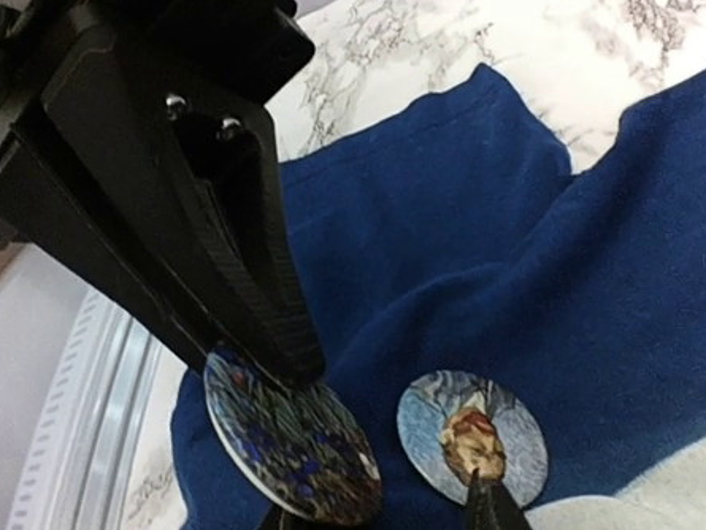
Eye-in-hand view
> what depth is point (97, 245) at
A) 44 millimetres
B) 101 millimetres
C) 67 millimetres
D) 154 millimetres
B
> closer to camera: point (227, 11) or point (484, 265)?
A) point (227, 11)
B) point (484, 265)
A
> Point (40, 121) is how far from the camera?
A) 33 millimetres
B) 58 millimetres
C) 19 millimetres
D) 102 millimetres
D
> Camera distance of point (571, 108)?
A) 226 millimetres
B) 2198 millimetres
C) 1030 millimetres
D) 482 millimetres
A
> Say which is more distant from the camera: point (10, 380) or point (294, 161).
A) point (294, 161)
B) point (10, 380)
B
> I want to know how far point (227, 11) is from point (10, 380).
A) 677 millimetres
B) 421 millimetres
B
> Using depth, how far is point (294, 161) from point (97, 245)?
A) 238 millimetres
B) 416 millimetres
A
